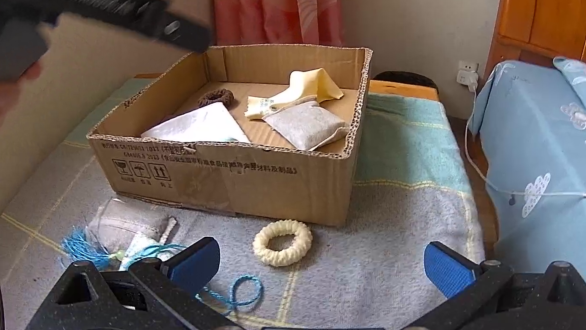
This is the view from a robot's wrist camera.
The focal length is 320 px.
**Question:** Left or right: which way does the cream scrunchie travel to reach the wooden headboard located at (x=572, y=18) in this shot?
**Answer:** right

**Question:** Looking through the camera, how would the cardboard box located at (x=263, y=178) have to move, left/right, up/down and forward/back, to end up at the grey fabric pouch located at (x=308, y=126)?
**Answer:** 30 millimetres right / 50 millimetres up / 80 millimetres forward

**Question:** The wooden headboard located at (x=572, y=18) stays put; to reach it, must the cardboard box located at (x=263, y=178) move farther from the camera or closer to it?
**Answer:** farther

